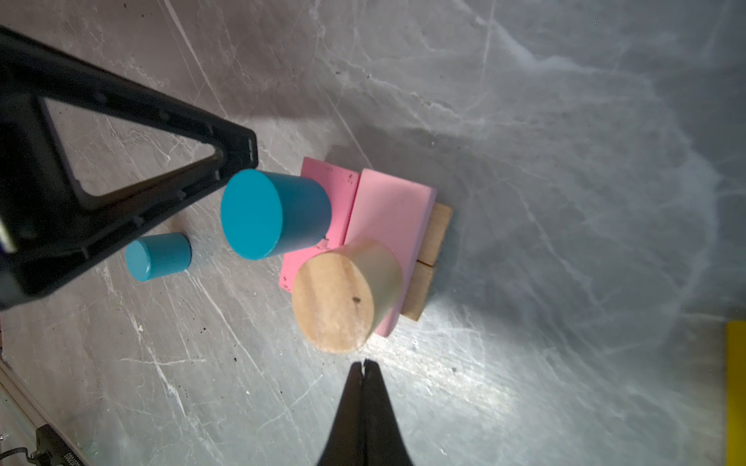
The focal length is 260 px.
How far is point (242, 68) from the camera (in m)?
0.167
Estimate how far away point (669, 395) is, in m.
0.095
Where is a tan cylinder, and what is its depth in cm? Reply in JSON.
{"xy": [343, 294], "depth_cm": 7.8}
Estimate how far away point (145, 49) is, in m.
0.208
